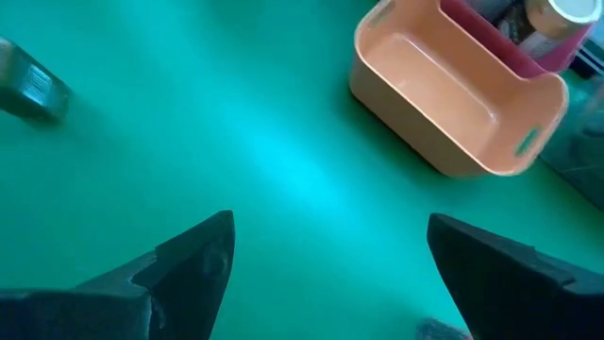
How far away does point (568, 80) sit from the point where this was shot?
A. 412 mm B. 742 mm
A. 412 mm
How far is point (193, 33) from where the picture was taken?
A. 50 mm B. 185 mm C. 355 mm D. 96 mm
C. 355 mm
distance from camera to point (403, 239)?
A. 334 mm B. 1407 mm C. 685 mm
A. 334 mm
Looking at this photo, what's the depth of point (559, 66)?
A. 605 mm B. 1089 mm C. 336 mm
C. 336 mm
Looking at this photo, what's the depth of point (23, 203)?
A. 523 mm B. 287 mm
B. 287 mm
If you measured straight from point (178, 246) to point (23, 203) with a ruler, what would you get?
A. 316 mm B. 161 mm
A. 316 mm
